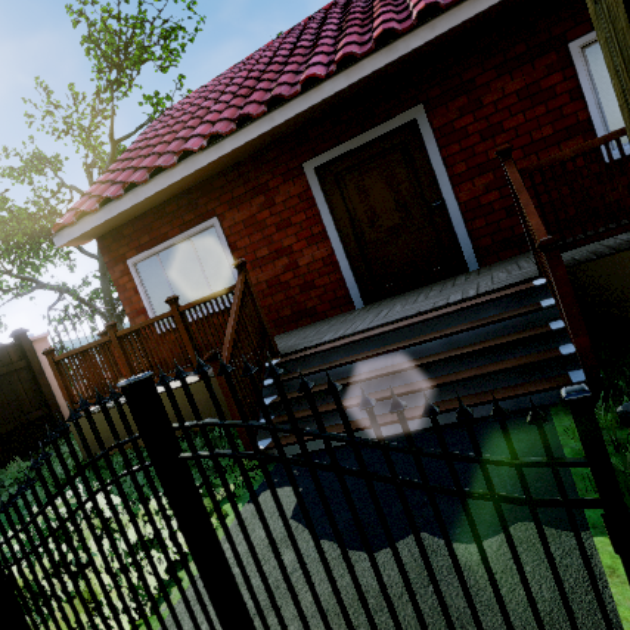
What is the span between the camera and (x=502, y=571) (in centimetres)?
221

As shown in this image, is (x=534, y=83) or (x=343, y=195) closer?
(x=534, y=83)

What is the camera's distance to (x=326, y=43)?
700 centimetres

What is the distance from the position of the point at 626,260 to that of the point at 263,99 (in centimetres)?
490

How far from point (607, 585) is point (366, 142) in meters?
5.71

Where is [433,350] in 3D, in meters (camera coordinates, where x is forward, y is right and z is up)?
(4.39, 1.06, -0.32)

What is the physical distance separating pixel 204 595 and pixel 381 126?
573 cm

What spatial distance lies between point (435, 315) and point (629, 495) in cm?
231

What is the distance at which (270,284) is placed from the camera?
24.3ft

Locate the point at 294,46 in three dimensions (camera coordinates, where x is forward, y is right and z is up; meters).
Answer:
(8.38, -0.39, 4.73)

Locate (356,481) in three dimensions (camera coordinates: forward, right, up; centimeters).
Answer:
(345, 29, -121)

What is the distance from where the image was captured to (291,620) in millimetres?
2362

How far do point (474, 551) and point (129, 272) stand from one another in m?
7.38

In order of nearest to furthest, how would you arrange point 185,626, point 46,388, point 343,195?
point 185,626
point 343,195
point 46,388

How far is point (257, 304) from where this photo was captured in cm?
534

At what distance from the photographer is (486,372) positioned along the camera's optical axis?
12.7 ft

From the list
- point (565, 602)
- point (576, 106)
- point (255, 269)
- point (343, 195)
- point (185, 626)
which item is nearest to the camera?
point (565, 602)

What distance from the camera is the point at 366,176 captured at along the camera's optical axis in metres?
6.67

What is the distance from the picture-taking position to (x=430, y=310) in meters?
4.72

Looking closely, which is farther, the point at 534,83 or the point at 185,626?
the point at 534,83

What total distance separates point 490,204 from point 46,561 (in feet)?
20.3

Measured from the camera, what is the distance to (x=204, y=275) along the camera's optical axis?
25.4 feet

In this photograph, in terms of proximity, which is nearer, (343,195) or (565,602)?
(565,602)
